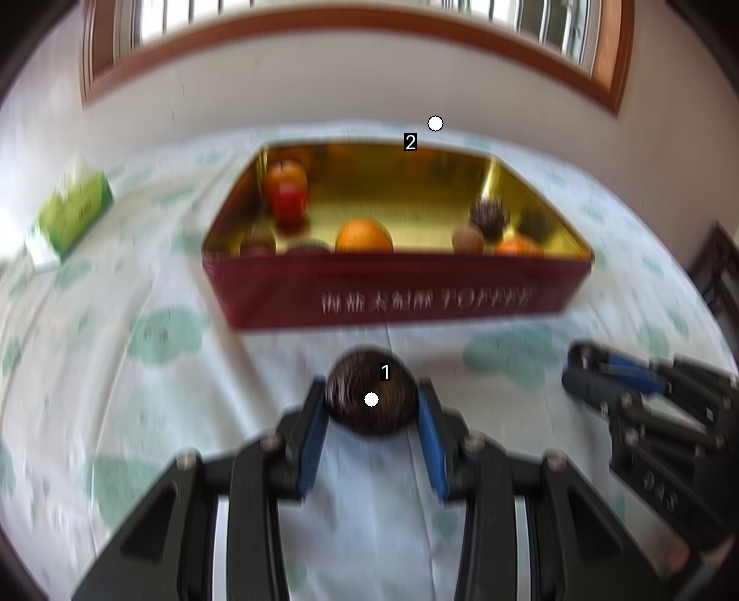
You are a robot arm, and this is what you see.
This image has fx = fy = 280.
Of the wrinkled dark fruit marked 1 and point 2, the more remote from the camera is point 2.
